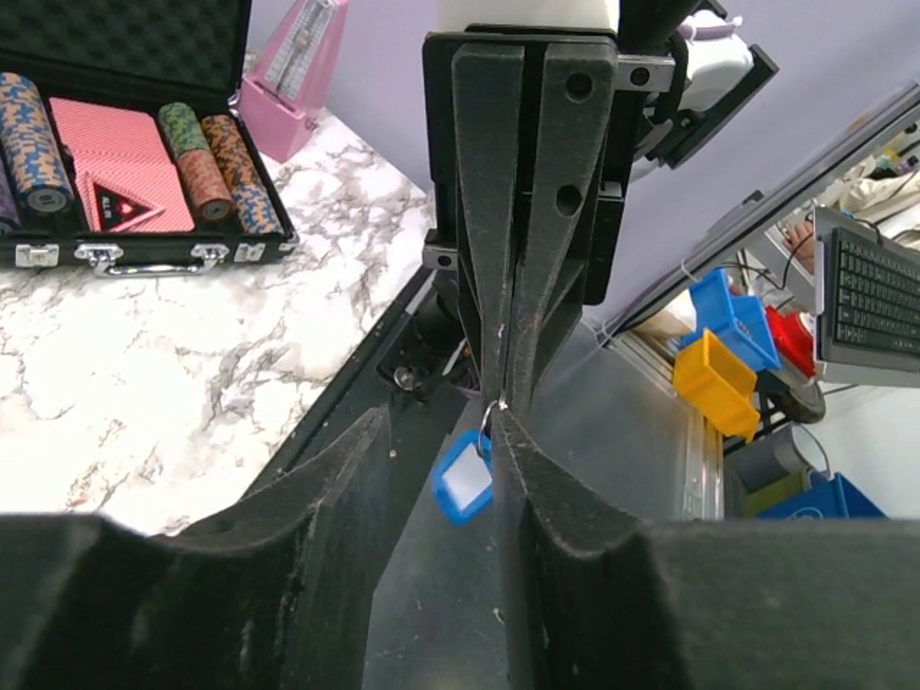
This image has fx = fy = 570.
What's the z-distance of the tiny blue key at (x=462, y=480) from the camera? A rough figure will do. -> Approximately 7 inches
